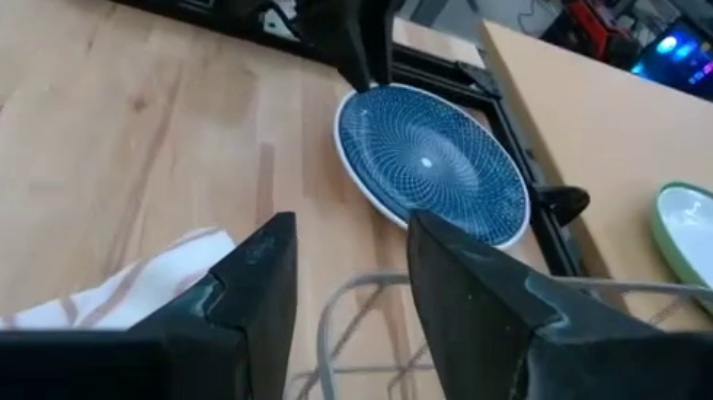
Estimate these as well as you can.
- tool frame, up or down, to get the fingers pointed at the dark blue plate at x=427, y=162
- Move the gripper down.
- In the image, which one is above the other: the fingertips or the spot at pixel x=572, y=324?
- In the image, the fingertips are above the spot at pixel x=572, y=324.
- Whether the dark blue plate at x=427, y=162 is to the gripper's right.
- Yes
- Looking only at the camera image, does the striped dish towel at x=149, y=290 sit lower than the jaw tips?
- Yes.
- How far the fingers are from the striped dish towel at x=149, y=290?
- It's 17.5 cm.
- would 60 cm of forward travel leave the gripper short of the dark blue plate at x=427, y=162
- No
